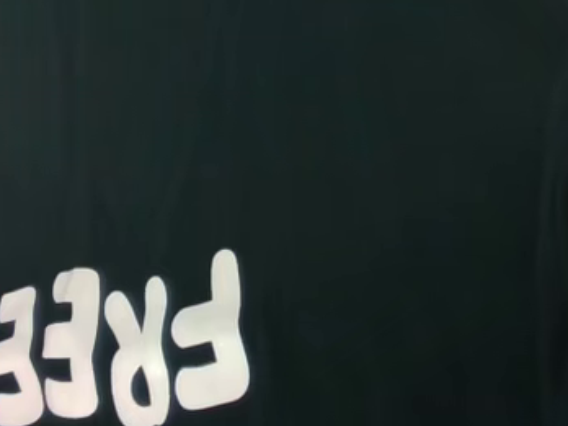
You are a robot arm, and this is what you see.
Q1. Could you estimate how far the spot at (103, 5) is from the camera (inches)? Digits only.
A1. 15

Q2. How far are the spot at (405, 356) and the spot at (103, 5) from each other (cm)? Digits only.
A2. 19

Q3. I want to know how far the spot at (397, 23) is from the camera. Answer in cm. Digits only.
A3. 27

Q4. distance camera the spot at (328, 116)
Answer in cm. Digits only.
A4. 28

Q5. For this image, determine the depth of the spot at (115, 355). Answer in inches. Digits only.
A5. 13

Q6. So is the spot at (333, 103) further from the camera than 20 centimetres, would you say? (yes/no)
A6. Yes.

